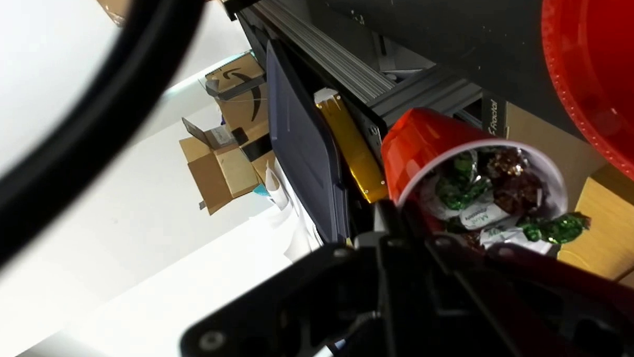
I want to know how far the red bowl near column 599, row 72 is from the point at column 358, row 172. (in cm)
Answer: 36 cm
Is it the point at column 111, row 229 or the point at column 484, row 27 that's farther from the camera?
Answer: the point at column 111, row 229
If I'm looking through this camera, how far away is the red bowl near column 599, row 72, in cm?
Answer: 22 cm
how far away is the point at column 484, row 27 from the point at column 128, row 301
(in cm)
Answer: 194 cm
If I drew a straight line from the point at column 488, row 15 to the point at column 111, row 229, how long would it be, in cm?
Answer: 166 cm
